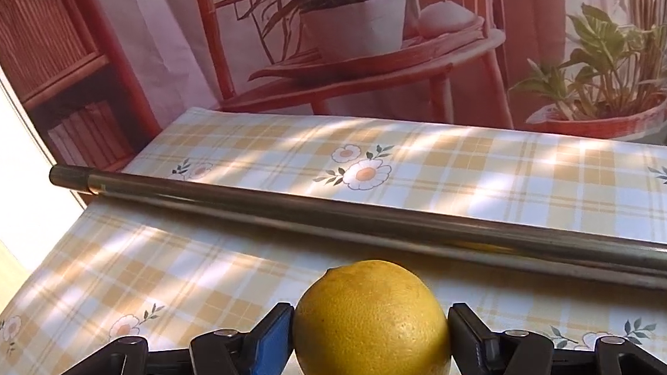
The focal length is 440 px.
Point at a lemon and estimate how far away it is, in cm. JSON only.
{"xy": [370, 331], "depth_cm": 11.4}
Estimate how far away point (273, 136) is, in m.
0.448
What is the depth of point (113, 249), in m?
0.364
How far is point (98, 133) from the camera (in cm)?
56.6
